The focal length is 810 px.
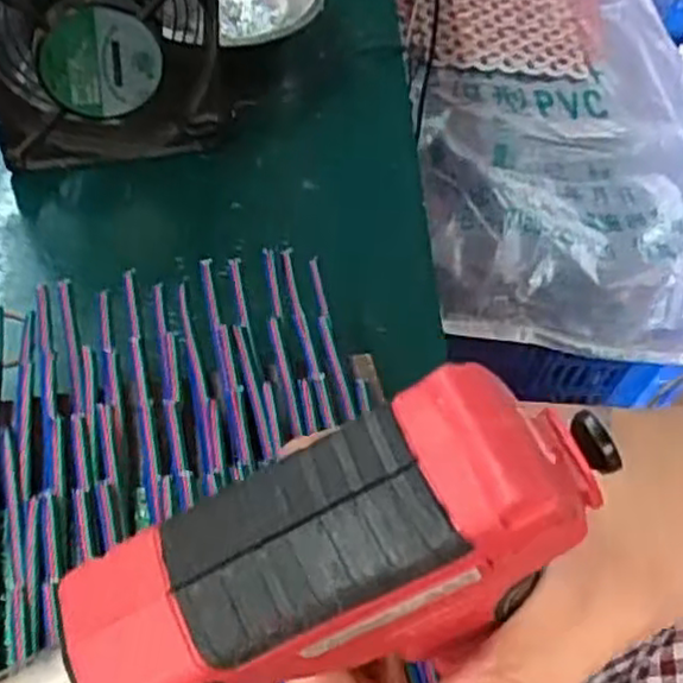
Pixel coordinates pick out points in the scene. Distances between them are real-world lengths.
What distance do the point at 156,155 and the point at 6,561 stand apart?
26.4cm

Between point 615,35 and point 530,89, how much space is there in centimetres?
19.9

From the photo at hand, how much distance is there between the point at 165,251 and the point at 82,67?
0.099m

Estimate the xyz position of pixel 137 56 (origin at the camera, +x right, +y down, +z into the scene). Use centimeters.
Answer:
(-10.3, -14.3, 41.6)

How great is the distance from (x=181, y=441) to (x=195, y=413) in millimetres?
14

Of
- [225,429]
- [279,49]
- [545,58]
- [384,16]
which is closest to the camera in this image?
[225,429]

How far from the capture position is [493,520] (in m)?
0.118

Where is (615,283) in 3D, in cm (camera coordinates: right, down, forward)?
(28.6, -5.9, 87.4)

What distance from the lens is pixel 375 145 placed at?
0.503 metres

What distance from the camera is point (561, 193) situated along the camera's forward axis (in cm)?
94.4

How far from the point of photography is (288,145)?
483mm

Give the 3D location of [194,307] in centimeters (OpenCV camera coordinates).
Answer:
(-6.3, -1.4, 34.7)

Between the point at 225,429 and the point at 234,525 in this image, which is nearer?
the point at 234,525

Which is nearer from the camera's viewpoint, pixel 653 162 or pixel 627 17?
pixel 653 162

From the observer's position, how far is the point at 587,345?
88.4 centimetres

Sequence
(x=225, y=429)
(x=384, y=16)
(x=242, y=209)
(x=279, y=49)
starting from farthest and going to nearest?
(x=384, y=16)
(x=279, y=49)
(x=242, y=209)
(x=225, y=429)

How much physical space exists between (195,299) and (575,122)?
0.796 meters

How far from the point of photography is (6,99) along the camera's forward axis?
1.402ft

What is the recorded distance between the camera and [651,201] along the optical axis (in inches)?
37.61

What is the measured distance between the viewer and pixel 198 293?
1.148 feet

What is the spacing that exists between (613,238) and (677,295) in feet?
0.299

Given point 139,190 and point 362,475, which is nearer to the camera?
point 362,475

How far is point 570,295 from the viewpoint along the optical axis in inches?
33.96
